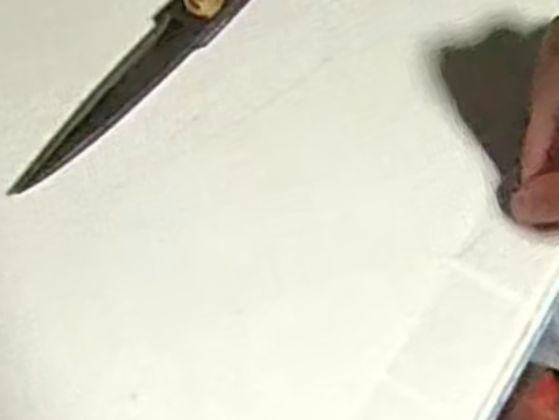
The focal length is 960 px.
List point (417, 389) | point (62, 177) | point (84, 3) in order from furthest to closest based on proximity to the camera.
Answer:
point (84, 3) → point (62, 177) → point (417, 389)

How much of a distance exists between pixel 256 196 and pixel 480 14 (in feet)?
0.418

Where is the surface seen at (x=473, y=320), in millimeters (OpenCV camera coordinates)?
(70, 40, 348)

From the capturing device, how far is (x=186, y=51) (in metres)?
0.397

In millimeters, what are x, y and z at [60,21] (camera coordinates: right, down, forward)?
(-97, -83, 422)

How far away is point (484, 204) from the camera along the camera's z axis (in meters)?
0.368

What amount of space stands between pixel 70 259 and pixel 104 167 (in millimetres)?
41

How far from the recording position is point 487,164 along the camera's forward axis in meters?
0.379

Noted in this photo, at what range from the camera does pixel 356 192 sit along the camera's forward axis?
375 mm

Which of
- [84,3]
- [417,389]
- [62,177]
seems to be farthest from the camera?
[84,3]

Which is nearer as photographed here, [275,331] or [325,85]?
[275,331]

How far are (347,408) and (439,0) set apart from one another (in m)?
0.183

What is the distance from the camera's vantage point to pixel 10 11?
0.422m

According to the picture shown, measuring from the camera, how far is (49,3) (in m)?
0.426

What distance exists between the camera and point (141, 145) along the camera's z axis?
382 mm

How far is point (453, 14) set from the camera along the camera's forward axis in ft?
1.349

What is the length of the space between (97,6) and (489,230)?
0.198 meters

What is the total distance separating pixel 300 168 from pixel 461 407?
110 mm

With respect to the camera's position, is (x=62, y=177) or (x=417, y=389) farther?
(x=62, y=177)

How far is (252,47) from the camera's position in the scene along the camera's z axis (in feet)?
1.314

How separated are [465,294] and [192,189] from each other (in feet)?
0.365

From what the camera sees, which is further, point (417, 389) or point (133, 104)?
point (133, 104)

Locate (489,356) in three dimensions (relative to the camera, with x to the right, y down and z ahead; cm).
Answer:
(7.5, 5.2, 34.6)
